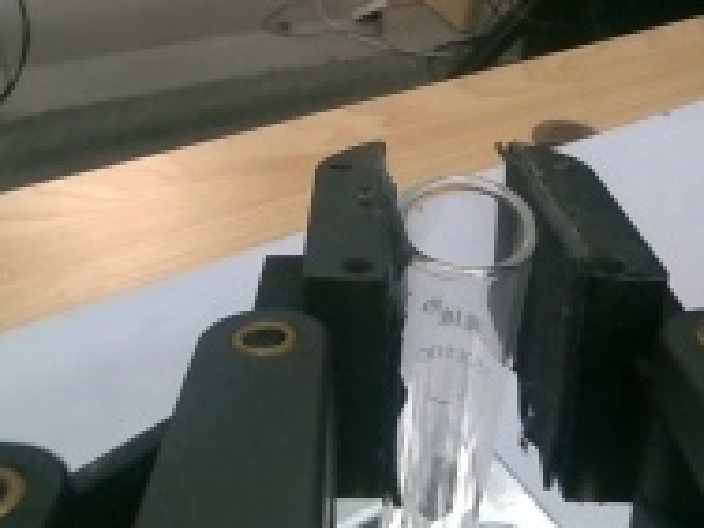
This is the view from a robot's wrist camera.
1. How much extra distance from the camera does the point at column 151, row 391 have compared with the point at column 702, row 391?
0.222 m
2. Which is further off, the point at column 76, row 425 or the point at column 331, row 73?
the point at column 331, row 73
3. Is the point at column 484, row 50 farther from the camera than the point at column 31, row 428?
yes
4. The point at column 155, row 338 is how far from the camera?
0.306 m
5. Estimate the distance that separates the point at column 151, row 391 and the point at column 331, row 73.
1.534 m
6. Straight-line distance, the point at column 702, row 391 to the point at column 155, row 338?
0.261 m
